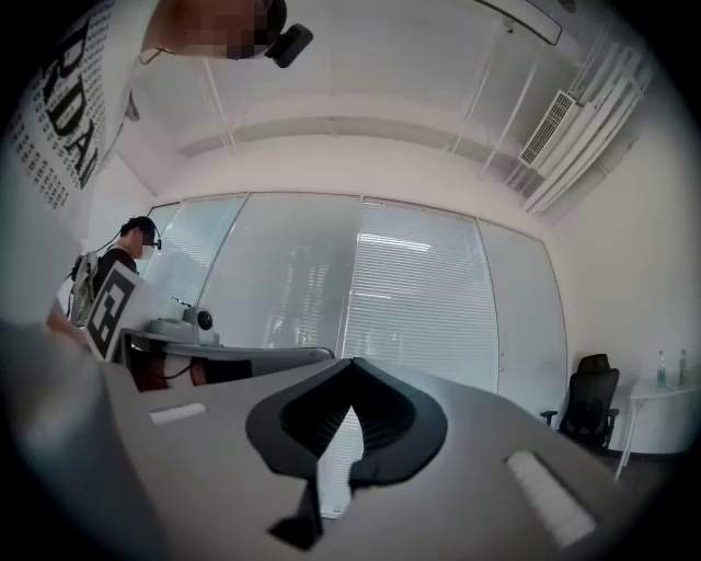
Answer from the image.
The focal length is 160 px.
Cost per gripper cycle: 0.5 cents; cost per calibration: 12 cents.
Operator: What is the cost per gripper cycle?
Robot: 0.5 cents
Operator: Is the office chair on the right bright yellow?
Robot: No, the office chair is black.
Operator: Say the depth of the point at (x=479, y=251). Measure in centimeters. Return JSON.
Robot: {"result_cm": 126}
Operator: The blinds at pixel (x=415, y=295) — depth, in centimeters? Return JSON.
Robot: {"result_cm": 110}
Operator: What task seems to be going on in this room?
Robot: People wearing head-mounted gear seem to be handling or testing robotic gripper equipment.
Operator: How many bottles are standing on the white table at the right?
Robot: There are two bottles on the table.
